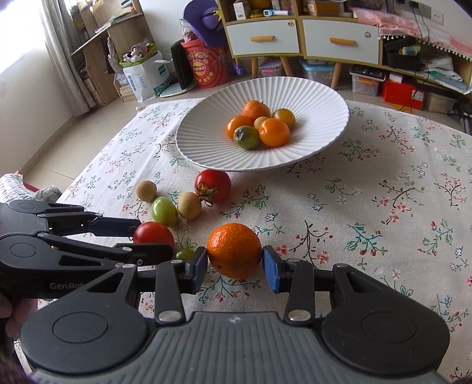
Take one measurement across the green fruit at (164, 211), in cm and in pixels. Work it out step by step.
Real span ~ 3.0 cm
Opposite edges: (151, 205), (178, 217)
Span in the image = sqrt((178 - 151)**2 + (217 - 205)**2) = 30 px
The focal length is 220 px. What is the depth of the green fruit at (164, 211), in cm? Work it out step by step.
Depth = focal length * real span / span in the image = 220 * 3.0 / 30 = 22.0 cm
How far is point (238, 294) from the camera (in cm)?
16.2
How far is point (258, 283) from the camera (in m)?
0.17
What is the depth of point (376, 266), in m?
0.15
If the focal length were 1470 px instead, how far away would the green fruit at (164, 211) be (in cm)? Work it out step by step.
Depth = focal length * real span / span in the image = 1470 * 3.0 / 30 = 147.0 cm
